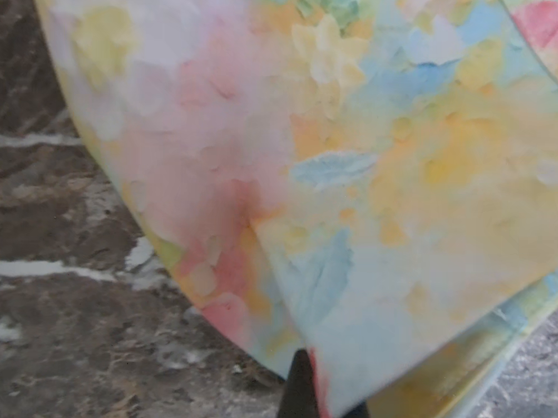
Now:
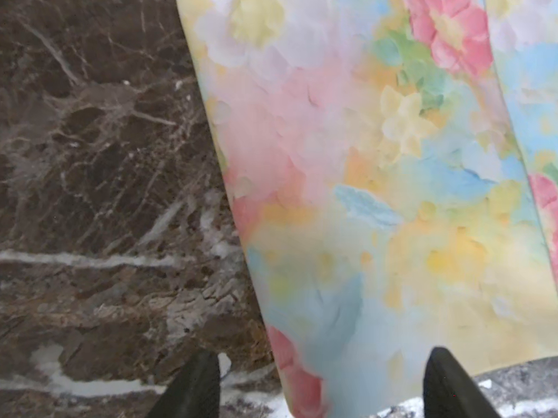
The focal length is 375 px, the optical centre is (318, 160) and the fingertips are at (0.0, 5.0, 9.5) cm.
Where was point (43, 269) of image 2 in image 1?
out of view
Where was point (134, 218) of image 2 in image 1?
[48, 94]
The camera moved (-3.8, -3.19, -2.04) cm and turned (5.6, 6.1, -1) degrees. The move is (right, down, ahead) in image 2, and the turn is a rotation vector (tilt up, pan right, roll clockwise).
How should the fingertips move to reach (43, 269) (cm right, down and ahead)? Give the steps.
Same point in image 1: out of view, so can't triangulate
Depth by eye ≈ 13.9 cm
Right of the camera ≈ -10.2 cm
Down from the camera ≈ 3.8 cm
From the fingertips = (right, down, depth) − fingertips = (-10.2, 3.8, 13.9) − (0.0, 5.0, 9.5) = (-10.2, -1.2, 4.4) cm
Between the fingers? no
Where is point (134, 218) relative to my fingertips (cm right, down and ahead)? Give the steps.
Same point in image 1: (48, 94)
Lens distortion: small
Without the rotation = (48, 94) rotated by (-5.6, -6.1, 1) degrees = (-12, 122)
Parallax in x = -12 − 134 = -146 px
Pixels from centre = -12 − 318 = -330 px
Depth = (focal length × move right − pixels from centre × move ahead) / parallax = (375 × (-3.8) − (-330) × (-2.04)) / (-146) = (-1425 − 673.2) / (-146) = -2098.2 / (-146) = 14.4 cm
Right of the camera = (x − centre x) × depth / focal length = (134 − 318) × 14.4 / 375 = -7.1 cm
Down from the camera = (y − centre y) × depth / focal length = (218 − 160) × 14.4 / 375 = 2.2 cm
From the fingertips = (right, down, depth) − fingertips = (-7.1, 2.2, 14.4) − (0.0, 5.0, 9.5) = (-7.1, -2.8, 4.9) cm
Between the fingers? no
